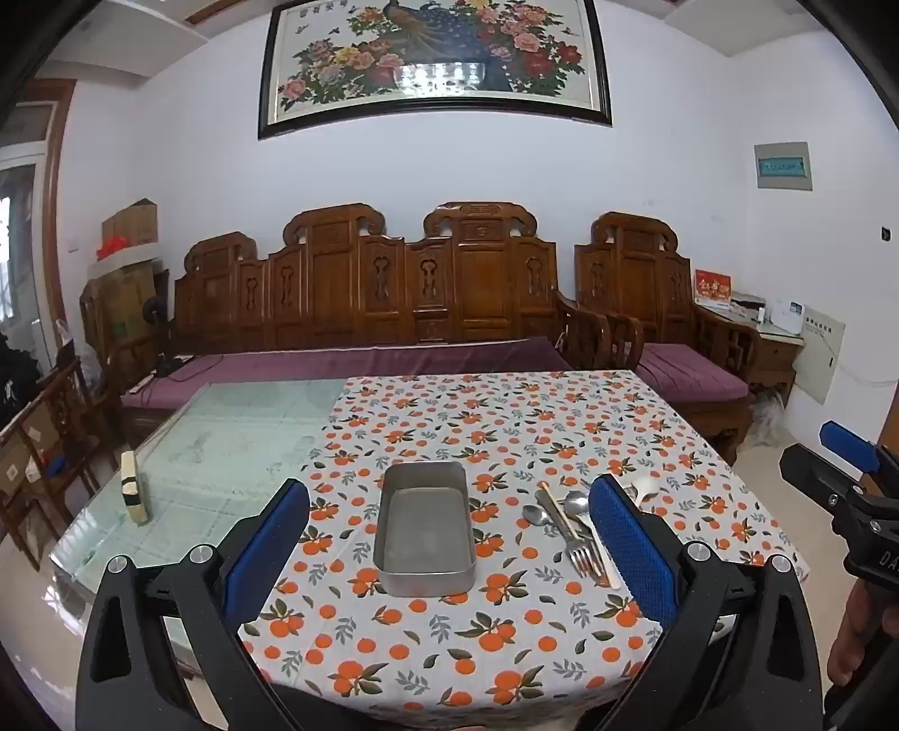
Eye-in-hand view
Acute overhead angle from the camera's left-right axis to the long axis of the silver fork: 79°
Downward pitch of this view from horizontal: 22°
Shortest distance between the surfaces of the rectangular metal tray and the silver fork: 11.1 cm
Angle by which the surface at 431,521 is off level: 1°
